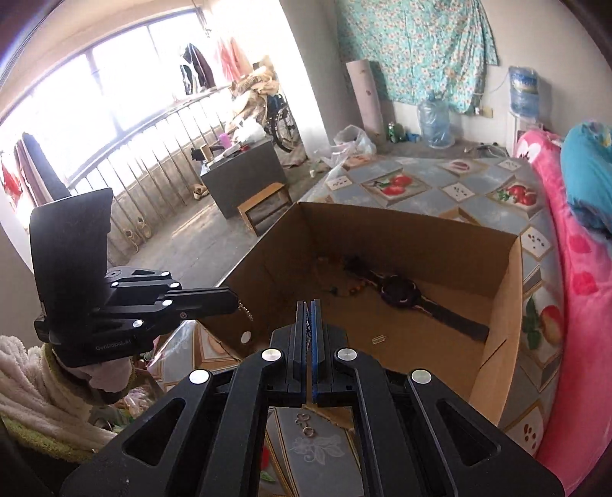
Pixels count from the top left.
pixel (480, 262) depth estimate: 0.7 feet
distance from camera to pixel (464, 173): 1.5 feet
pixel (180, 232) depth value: 6.0 feet
